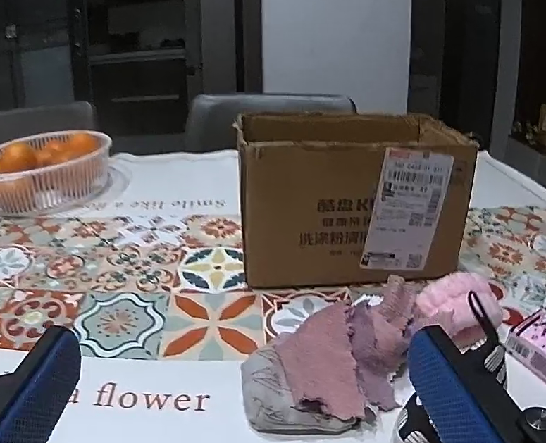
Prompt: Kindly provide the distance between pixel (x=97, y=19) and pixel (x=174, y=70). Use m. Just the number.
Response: 0.93

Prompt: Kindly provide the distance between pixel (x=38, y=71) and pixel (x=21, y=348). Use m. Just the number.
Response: 1.69

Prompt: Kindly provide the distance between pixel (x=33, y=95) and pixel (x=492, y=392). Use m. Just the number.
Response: 2.01

